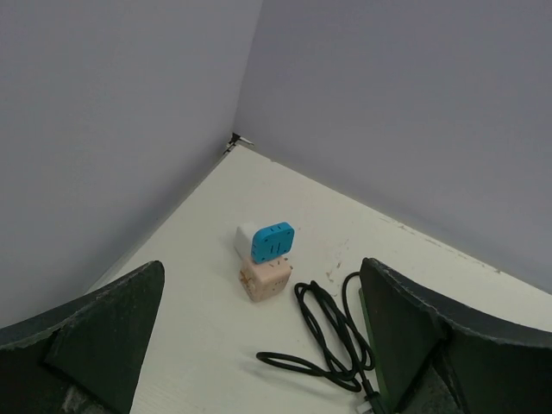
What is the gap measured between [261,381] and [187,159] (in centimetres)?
41.3

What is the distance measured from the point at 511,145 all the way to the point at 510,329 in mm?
666

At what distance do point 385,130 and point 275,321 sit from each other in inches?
16.98

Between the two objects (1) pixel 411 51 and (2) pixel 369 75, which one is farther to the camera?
(2) pixel 369 75

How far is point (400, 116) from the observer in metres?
0.654

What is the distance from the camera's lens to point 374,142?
705mm

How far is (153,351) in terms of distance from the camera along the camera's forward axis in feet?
1.418

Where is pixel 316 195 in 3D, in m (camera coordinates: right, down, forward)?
(0.078, -0.032, 0.740)

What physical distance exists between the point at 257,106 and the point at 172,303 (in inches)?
18.50

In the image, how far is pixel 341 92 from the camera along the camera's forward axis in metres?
0.668

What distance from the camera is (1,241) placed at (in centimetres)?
32.3

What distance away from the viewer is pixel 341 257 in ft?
2.086

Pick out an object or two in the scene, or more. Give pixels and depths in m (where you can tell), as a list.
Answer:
- blue-faced white plug (271, 241): 0.480 m
- beige cube socket (266, 279): 0.486 m
- coiled black cable (332, 336)

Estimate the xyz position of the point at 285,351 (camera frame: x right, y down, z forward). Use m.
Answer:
(0.005, 0.204, 0.481)

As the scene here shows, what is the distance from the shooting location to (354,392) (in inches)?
18.37

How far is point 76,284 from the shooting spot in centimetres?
47.4

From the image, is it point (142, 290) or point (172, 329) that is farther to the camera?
point (172, 329)

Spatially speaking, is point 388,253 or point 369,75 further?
point 388,253
